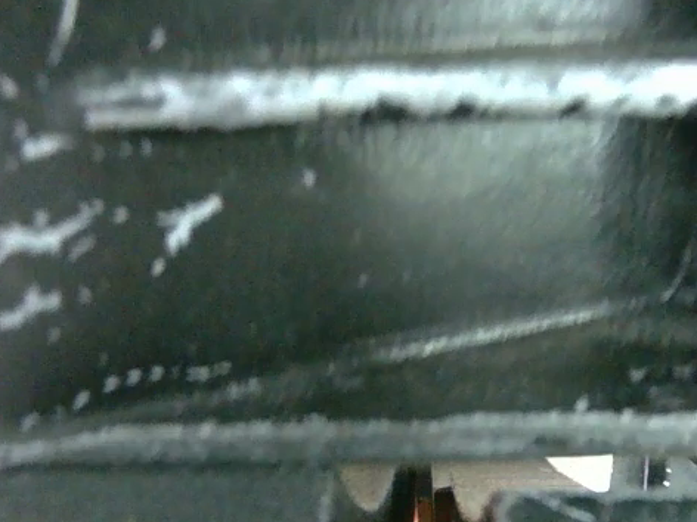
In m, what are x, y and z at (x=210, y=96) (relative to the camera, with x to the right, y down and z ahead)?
(-0.009, -0.011, 0.043)

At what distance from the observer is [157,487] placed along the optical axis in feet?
0.114

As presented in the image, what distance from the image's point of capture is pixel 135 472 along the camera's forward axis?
0.036 m

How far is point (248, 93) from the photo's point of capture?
4.3cm

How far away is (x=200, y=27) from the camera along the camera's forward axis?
4.6cm

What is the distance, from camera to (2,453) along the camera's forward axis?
5.0cm

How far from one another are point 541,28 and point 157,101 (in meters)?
0.029

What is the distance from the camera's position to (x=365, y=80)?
0.043 m

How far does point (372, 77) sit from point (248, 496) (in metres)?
0.027

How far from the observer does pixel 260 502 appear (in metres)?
0.034

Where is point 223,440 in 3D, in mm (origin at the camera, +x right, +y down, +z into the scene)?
(-9, 13, 49)

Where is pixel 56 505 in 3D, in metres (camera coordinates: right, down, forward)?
(-0.015, 0.013, 0.035)

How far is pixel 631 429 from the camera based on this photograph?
0.050 metres

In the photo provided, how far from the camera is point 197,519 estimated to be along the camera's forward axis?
0.109 feet
